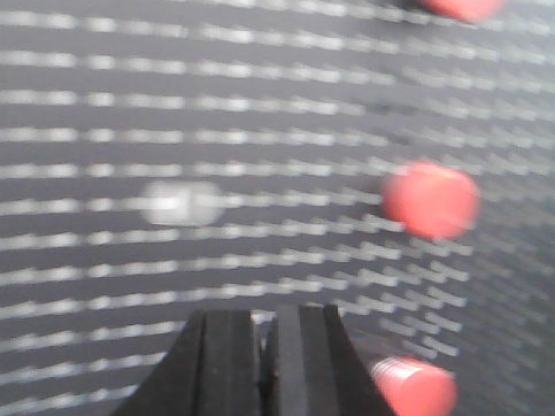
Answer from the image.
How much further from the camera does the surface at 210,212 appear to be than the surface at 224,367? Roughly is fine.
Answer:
0.20 metres
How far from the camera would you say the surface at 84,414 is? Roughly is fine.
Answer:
0.29 metres
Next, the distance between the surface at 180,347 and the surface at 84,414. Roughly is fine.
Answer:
0.23 metres
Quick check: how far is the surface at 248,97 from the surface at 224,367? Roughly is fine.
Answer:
0.20 metres
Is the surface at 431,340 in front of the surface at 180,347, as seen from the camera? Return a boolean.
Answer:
false
